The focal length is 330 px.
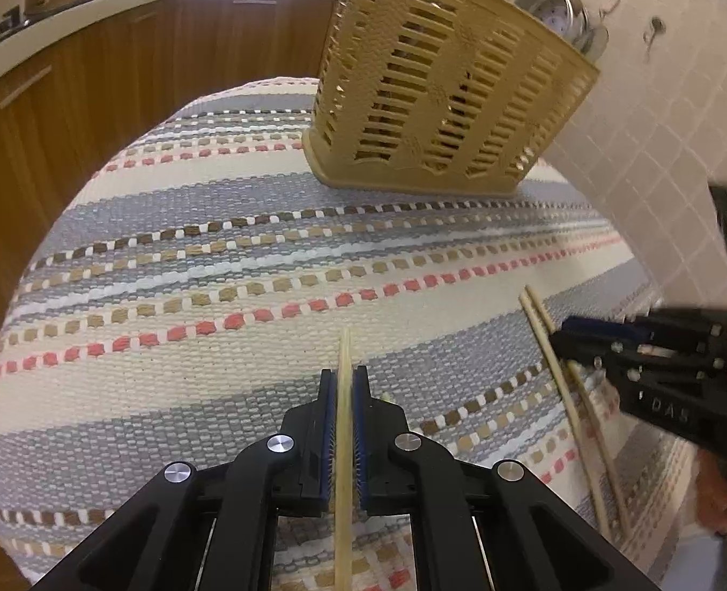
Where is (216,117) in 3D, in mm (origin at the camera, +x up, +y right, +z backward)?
(138, -112, -211)

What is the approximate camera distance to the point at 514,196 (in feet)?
0.896

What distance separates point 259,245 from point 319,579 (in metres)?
0.154

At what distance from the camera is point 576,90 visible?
166 millimetres

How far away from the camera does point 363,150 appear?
0.184 m

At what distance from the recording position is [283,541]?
0.306 feet

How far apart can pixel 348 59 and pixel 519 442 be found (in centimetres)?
21.6

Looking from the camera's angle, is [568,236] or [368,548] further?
[568,236]

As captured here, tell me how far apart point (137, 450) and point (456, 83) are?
23.1 cm

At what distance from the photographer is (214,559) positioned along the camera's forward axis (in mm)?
40

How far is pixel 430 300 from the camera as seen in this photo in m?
0.174

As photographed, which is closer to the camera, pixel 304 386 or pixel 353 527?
pixel 353 527

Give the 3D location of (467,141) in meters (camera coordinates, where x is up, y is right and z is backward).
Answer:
(0.101, 0.069, -0.193)

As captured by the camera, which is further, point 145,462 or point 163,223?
point 163,223

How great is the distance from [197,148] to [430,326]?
0.611 ft

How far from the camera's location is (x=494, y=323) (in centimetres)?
18.0

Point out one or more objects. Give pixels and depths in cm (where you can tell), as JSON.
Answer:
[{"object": "striped mat", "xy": [183, 285], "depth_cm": 13.5}, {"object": "slotted beige utensil basket", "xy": [441, 82], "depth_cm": 15.0}, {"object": "tiled wall", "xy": [666, 119]}, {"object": "white counter", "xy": [50, 35]}]

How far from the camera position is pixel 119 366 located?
10.7 cm
